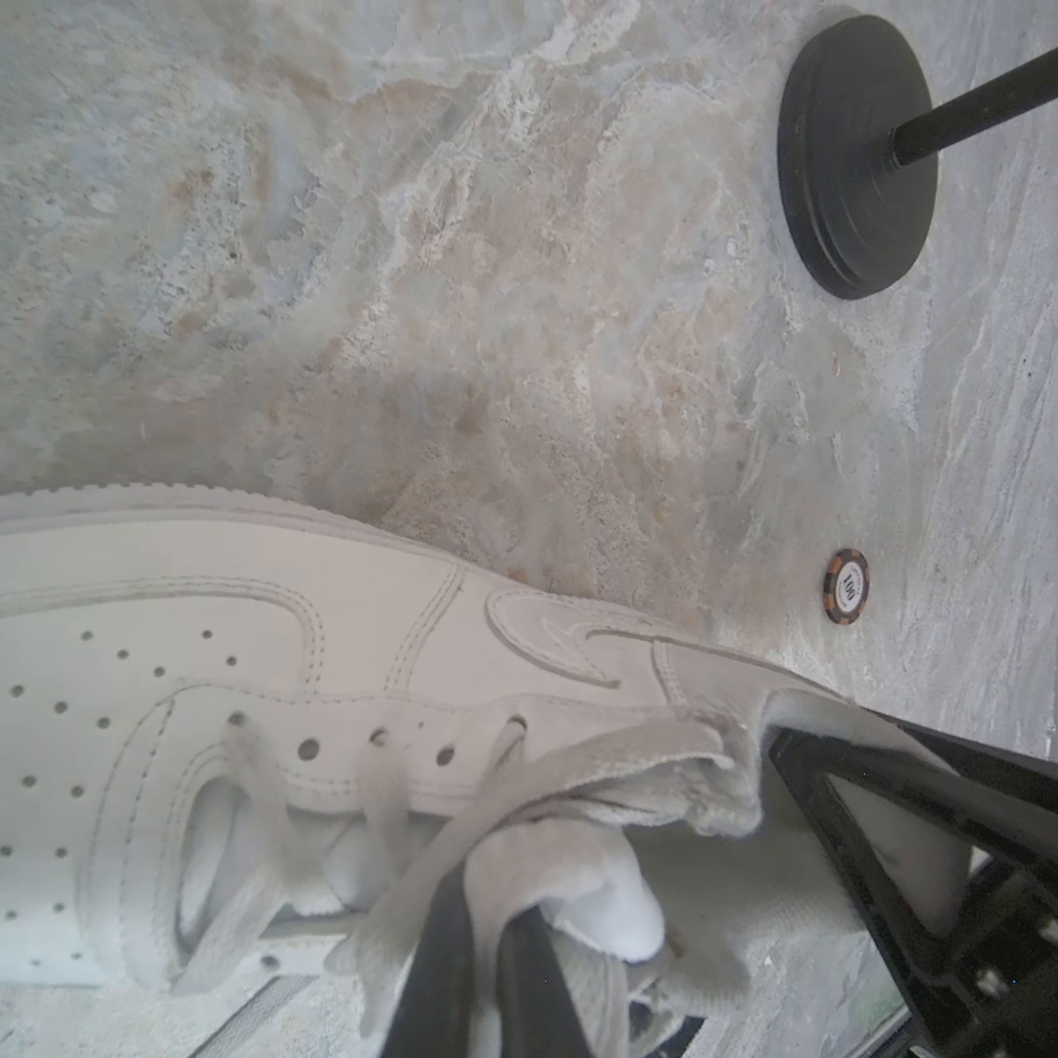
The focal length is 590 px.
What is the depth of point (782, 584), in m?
0.291
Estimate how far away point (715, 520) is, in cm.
26.1
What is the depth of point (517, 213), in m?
0.195
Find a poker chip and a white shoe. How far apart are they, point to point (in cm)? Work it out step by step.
Poker chip: pixel (850, 570), depth ~ 32.1 cm
White shoe: pixel (103, 736), depth ~ 11.2 cm
Gap in the image plane ~ 27.3 cm
Depth gap = 32.1 - 11.2 = 20.9 cm
Total distance = sqrt(gap in the image plane**2 + depth gap**2) = sqrt(27.3**2 + 20.9**2) = 34.4 cm
